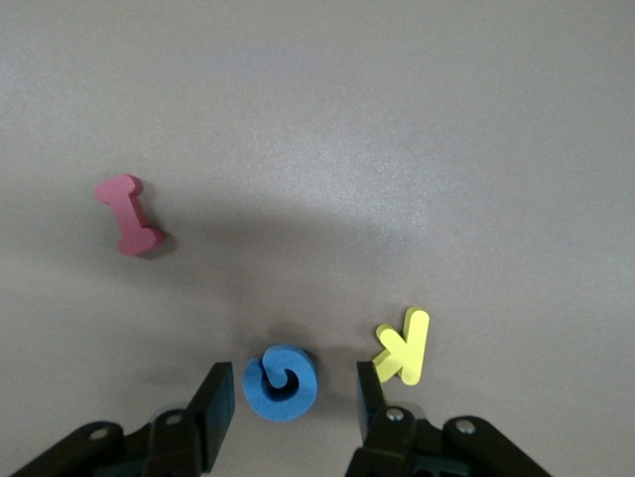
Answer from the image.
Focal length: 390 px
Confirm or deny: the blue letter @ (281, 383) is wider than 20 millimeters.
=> Yes
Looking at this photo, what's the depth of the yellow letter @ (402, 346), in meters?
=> 0.162 meters
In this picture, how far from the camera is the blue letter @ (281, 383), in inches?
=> 6.3 inches
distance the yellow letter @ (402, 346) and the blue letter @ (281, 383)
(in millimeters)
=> 53 millimeters
